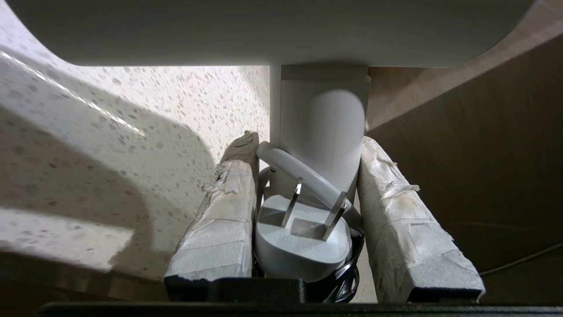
Where in the image can you see a speckled countertop? It may not be in the frame, in which case answer 'none'. column 131, row 154
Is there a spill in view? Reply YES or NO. NO
